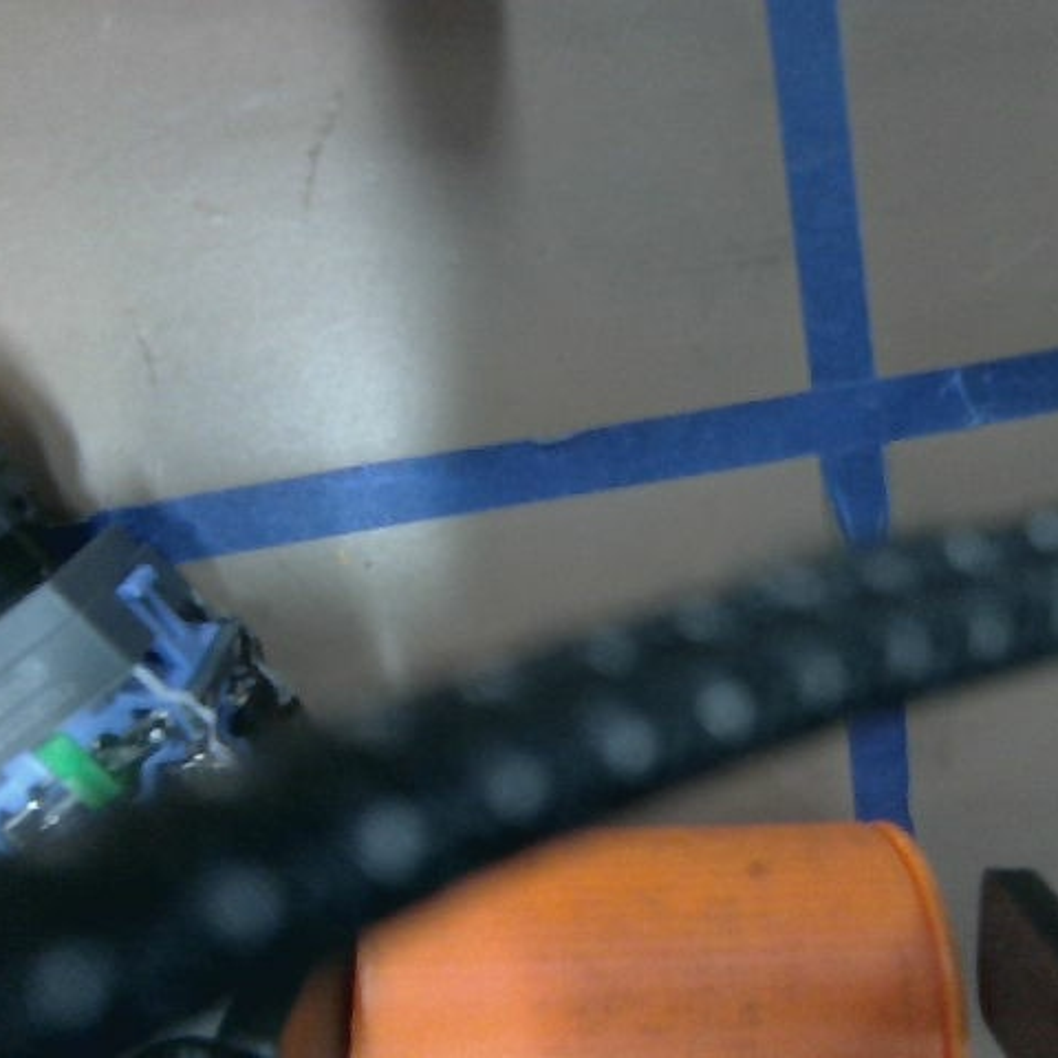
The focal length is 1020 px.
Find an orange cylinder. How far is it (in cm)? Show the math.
Pixel: (781, 942)
Endpoints: (364, 941), (951, 941)
Apparent size = 951 - 364 = 587 px
Real size ~ 7.9 cm
Depth = focal length * real size / apparent size = 1020 * 7.9 / 587 = 13.7 cm
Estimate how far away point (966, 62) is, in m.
0.146
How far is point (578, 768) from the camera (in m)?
0.158
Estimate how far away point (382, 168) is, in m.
0.143
